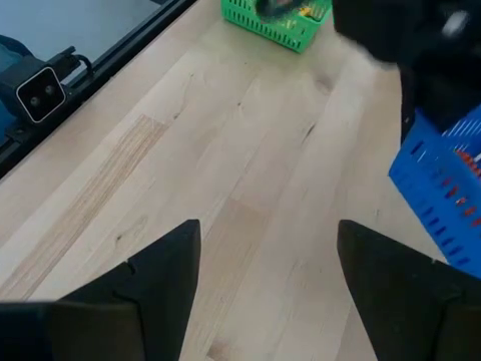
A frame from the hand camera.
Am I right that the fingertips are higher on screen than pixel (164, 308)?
Yes
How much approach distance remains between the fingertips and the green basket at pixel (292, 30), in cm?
36.7 cm
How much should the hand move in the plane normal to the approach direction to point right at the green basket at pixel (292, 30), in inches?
Right 2.1 in and up 3.4 in
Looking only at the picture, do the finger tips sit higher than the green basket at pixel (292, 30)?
No
